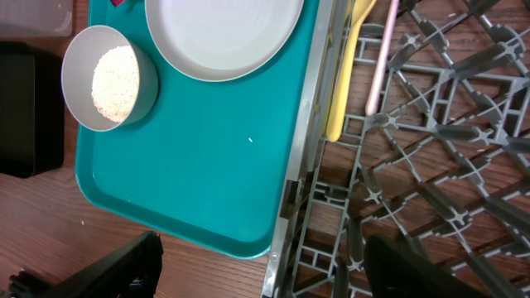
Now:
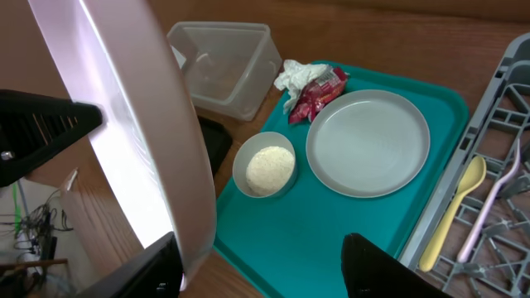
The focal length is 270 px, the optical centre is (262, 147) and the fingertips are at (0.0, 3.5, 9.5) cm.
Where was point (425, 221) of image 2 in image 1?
[310, 80]
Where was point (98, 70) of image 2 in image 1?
out of view
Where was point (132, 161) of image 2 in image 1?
out of view
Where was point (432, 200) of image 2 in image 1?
[313, 44]
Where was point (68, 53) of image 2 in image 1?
out of view
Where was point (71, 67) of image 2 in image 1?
out of view
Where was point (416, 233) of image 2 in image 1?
[302, 103]
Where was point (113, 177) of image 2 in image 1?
out of view
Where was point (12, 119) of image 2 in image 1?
out of view
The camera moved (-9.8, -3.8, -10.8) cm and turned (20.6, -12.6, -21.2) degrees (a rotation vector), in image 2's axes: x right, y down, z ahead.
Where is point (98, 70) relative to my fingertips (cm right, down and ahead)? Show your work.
Same point in image 1: out of view, so can't triangulate
Estimated depth: about 19.6 cm
Right of the camera = (x - centre x) * depth / focal length = (98 - 262) * 19.6 / 270 = -11.9 cm
Down from the camera = (y - centre y) * depth / focal length = (70 - 147) * 19.6 / 270 = -5.6 cm
Offset = (right, down, depth) - fingertips = (-11.9, -5.6, 19.6) - (0.0, 3.5, 9.5) = (-11.9, -9.1, 10.1) cm
Between the fingers? no
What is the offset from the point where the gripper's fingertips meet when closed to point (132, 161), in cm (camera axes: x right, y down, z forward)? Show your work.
Same point in image 1: out of view, so can't triangulate
Estimated depth: about 19.8 cm
Right of the camera: about -9.7 cm
Down from the camera: about 1.0 cm
Offset = (right, down, depth) - fingertips = (-9.7, 1.0, 19.8) - (0.0, 3.5, 9.5) = (-9.7, -2.5, 10.3) cm
Between the fingers? no
